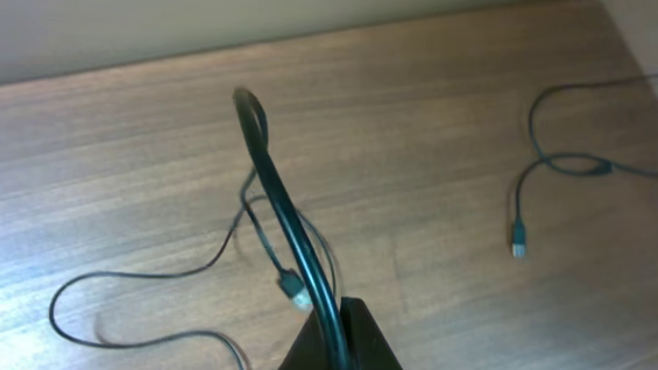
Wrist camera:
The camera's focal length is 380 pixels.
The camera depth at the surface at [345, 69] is 50.5 cm.
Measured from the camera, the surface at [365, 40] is 52.3 cm away.
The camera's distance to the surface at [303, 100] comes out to 48.4 cm.
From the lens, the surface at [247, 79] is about 48.4 cm away.
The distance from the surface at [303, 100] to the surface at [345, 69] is 7.6 cm.
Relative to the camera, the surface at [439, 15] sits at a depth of 55.3 cm.
